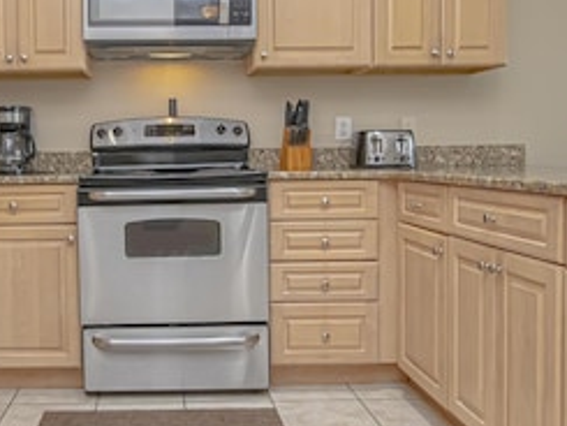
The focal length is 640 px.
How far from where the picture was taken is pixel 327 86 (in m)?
3.30

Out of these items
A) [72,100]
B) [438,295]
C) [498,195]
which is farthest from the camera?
[72,100]

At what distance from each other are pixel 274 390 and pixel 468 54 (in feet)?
5.70

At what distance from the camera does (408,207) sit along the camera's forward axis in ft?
9.02

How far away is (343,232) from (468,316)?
2.30ft

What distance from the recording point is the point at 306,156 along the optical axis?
3.12 m

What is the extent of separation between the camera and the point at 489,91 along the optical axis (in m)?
3.46

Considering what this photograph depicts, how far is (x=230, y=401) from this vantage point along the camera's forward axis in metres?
2.65

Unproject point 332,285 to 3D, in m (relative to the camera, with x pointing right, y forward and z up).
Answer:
(0.18, 2.84, -0.30)

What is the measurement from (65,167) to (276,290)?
1205 mm

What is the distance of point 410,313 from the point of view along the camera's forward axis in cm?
277

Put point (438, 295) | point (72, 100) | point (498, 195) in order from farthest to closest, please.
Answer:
1. point (72, 100)
2. point (438, 295)
3. point (498, 195)

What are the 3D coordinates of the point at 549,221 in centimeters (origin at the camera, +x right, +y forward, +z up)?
(66, 182, -1)

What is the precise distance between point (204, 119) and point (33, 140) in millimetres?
864

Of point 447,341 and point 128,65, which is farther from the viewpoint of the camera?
point 128,65

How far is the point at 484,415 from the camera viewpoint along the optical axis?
85.7 inches

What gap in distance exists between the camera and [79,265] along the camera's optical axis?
8.40 ft

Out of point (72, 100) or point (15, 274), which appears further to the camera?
point (72, 100)

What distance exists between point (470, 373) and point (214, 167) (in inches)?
54.1

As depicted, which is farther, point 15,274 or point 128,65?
point 128,65

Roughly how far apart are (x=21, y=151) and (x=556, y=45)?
8.85ft

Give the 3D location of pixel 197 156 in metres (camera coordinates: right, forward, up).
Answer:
(-0.43, 3.04, 0.28)

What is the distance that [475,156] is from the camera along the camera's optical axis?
136 inches
